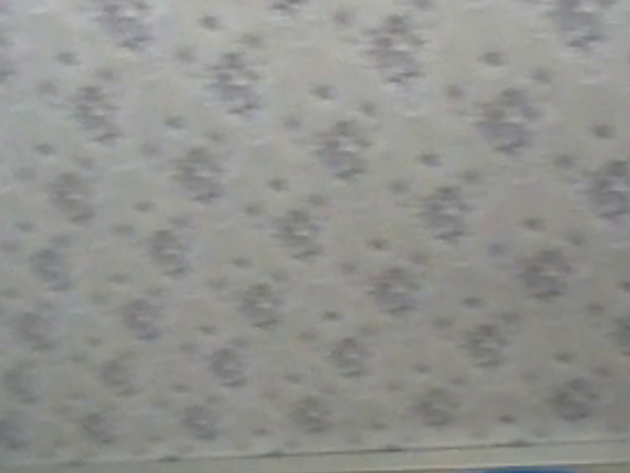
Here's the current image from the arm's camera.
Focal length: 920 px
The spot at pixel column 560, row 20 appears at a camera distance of 21.8 inches.
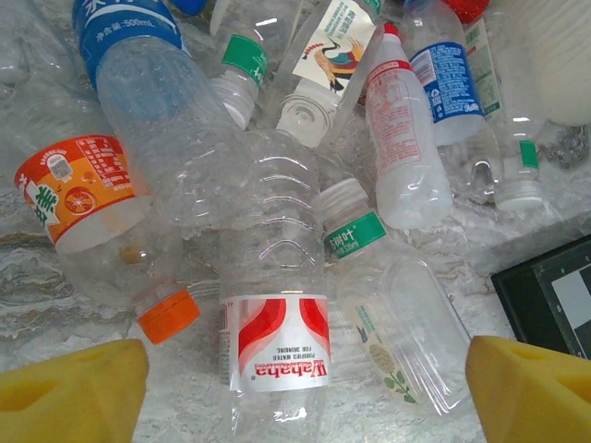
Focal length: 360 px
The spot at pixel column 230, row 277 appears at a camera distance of 8.1 inches.
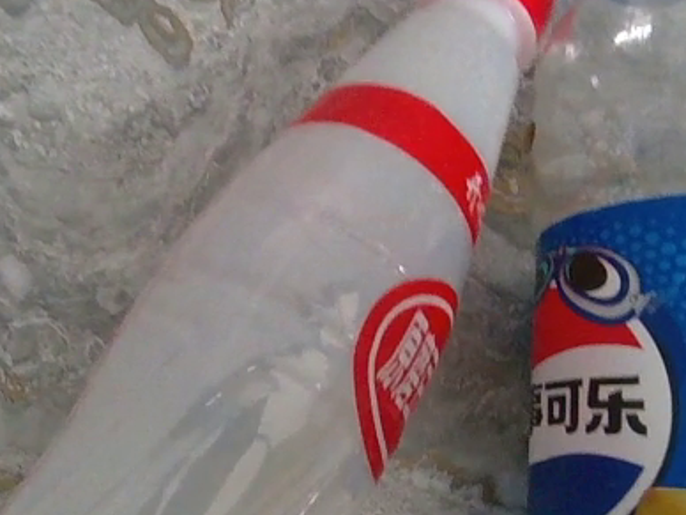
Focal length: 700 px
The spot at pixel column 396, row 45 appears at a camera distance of 5.8 inches.
